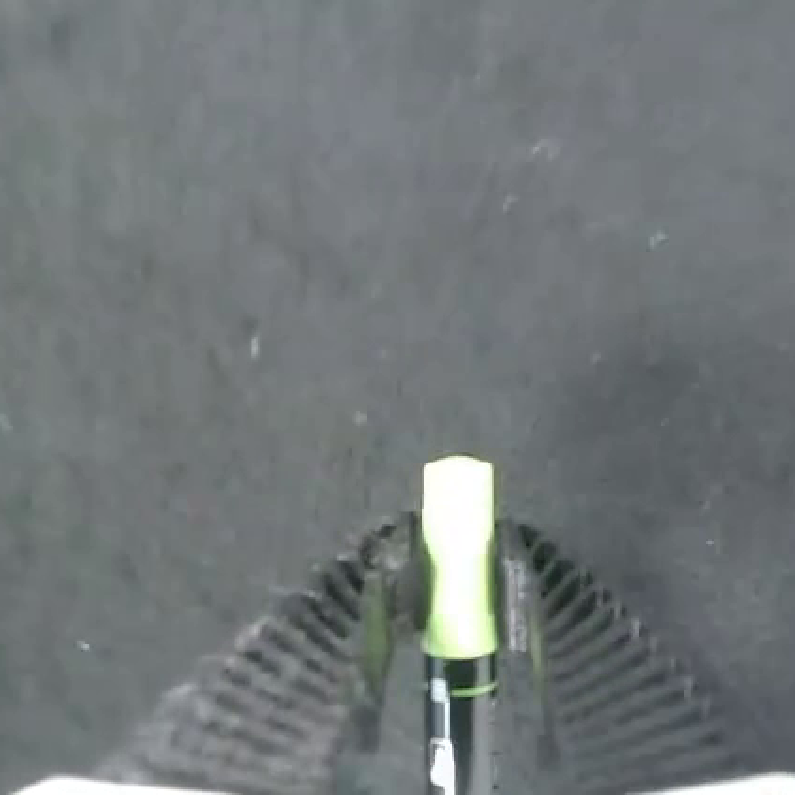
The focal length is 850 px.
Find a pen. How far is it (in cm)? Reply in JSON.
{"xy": [458, 605], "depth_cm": 12.2}
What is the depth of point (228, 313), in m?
0.150
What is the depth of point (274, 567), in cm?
16.0
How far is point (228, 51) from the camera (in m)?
0.141
